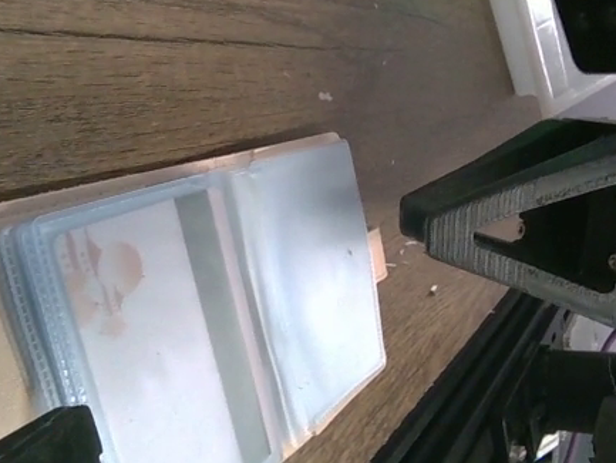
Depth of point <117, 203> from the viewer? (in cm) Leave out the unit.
13.7
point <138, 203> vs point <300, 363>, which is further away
point <300, 363>
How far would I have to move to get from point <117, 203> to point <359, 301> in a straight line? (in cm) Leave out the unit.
11.1
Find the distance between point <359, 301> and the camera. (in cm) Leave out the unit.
21.9
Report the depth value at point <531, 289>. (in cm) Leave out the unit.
17.9
